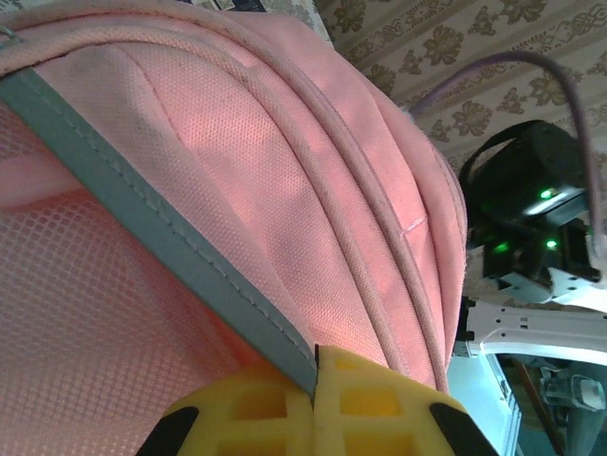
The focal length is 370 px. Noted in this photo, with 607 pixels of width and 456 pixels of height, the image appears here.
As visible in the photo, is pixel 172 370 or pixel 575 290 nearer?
pixel 172 370

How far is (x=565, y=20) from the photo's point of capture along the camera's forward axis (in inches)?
21.76

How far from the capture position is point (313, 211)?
0.124 metres

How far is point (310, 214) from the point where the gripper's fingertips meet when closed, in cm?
4.9

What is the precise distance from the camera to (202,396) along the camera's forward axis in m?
0.067

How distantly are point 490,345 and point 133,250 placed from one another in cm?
49.8

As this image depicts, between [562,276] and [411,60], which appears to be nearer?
[562,276]

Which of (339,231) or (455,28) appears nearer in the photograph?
(339,231)

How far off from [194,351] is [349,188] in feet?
0.258

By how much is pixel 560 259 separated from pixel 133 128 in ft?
1.080

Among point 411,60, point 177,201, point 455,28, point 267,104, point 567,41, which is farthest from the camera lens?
point 411,60

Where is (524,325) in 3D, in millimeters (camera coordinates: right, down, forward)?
(277, 123, 466)

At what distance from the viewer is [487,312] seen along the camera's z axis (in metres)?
0.497

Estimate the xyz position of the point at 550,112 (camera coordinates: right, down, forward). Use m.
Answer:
(0.410, -0.195, 0.614)

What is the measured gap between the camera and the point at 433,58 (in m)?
0.675

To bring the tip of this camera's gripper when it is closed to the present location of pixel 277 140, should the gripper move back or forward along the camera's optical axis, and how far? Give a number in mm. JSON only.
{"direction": "forward", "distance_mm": 26}

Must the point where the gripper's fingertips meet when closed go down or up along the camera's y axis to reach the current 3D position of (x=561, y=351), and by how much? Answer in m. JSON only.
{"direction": "down", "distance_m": 0.112}

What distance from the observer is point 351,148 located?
0.138 meters

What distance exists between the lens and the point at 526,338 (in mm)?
457

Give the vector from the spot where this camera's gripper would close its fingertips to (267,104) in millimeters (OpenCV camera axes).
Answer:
(-14, -74, 24)

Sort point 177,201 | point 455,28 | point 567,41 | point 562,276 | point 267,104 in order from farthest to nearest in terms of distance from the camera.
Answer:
point 455,28
point 567,41
point 562,276
point 267,104
point 177,201

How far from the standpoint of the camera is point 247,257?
0.093m

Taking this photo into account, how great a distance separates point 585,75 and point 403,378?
0.700 m

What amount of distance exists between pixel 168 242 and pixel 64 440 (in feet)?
0.189

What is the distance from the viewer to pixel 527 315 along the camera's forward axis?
47.1 centimetres

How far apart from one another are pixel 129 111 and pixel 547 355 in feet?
1.735

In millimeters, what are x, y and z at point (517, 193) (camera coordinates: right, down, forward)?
(149, -25, 259)
